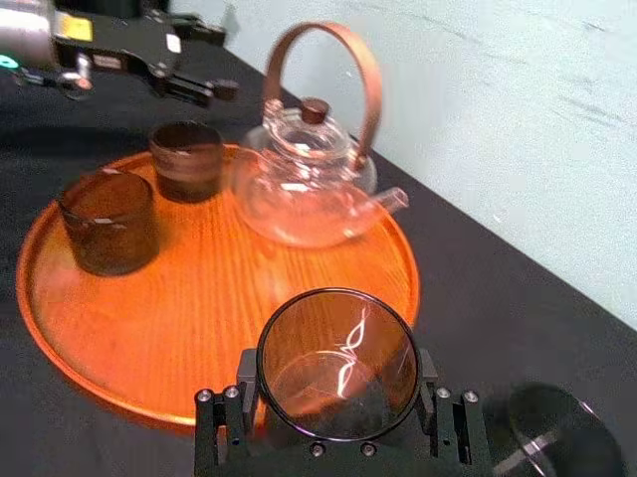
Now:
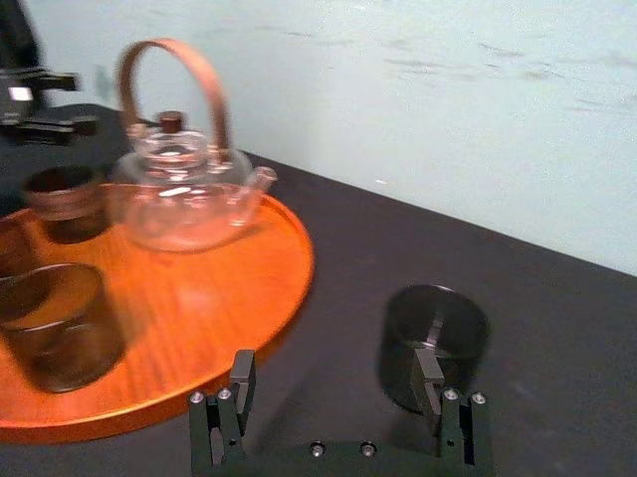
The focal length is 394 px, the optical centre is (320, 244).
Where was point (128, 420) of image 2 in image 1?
hidden
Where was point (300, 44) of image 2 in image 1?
[460, 47]
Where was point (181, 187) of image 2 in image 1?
[304, 183]
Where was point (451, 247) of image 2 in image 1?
[563, 322]
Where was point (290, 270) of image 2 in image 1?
[389, 300]
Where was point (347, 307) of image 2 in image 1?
[443, 363]
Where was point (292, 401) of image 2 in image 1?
hidden
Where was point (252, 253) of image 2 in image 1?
[353, 267]
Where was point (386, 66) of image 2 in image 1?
[555, 101]
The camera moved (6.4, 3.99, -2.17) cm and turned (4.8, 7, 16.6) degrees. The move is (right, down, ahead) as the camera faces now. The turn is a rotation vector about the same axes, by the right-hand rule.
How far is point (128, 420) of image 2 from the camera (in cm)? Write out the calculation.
Match in image 1: hidden, so can't triangulate
Depth ≈ 23.1 cm
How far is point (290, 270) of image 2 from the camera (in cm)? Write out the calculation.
Match in image 1: (389, 300)
Lens distortion: small
Without the rotation = (389, 300) rotated by (-4.8, -7, -16.6) degrees = (359, 317)
Parallax in x = 359 − 290 = 69 px
Pixels from centre = 359 − 320 = 39 px
Depth = (focal length × move right − pixels from centre × move ahead) ÷ parallax = (394 × 6.4 − 39 × (-2.17)) ÷ 69 = (2521.6 − (-84.63)) ÷ 69 = 2606.23 ÷ 69 = 37.8 cm
